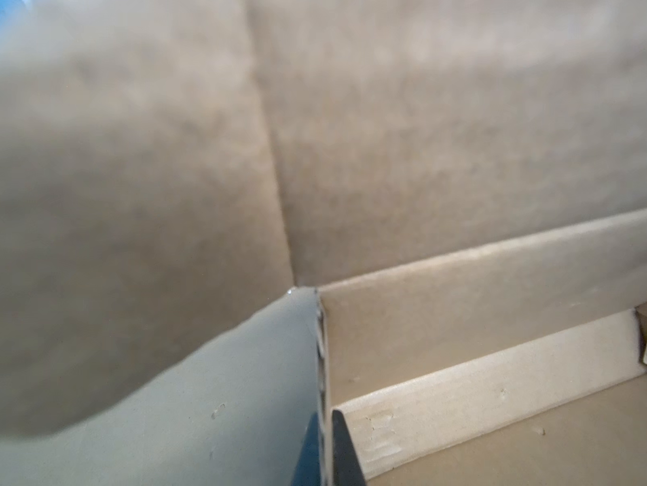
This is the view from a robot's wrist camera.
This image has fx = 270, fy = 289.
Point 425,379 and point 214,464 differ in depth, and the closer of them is point 425,379.
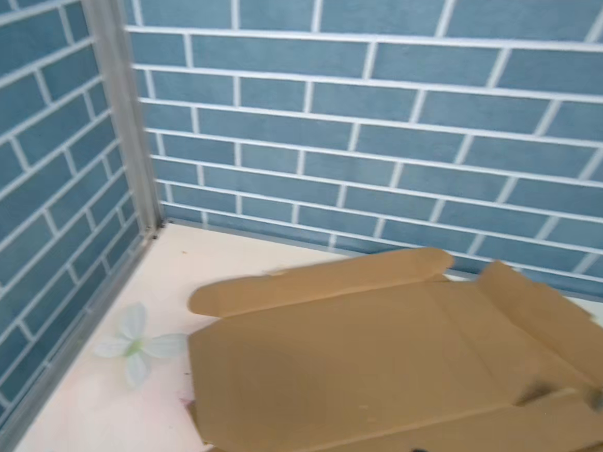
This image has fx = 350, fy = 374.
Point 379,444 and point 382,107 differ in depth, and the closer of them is point 379,444.
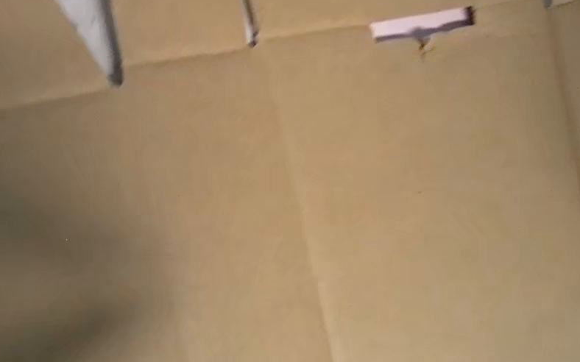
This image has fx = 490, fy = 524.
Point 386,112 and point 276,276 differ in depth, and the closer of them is point 276,276.
